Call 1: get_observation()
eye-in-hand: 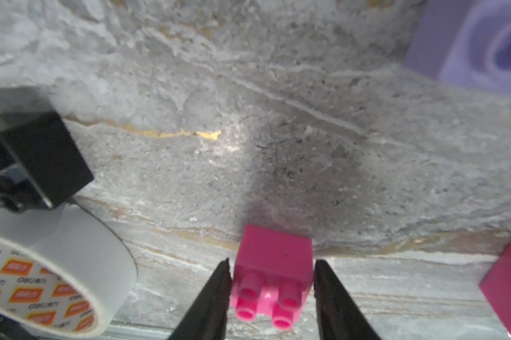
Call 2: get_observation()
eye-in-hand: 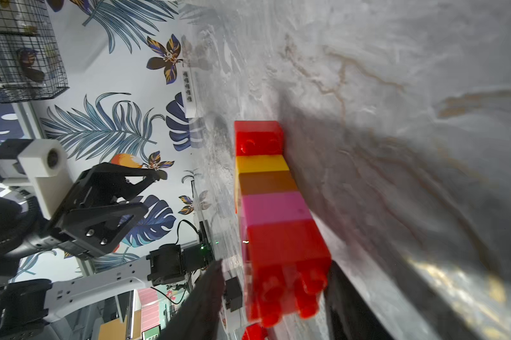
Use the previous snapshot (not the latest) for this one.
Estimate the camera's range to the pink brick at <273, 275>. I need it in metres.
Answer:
0.085 m.
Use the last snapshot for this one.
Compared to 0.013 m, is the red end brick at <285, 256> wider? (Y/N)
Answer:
Y.
